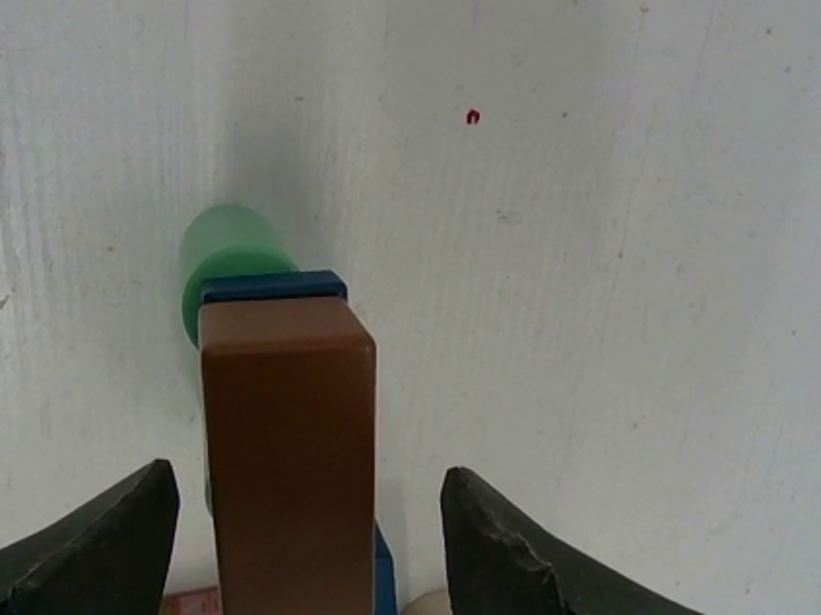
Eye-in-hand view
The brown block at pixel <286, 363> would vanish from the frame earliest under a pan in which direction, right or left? right
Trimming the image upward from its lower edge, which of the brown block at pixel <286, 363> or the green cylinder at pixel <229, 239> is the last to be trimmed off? the green cylinder
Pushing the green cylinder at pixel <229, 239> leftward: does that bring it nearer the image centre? no
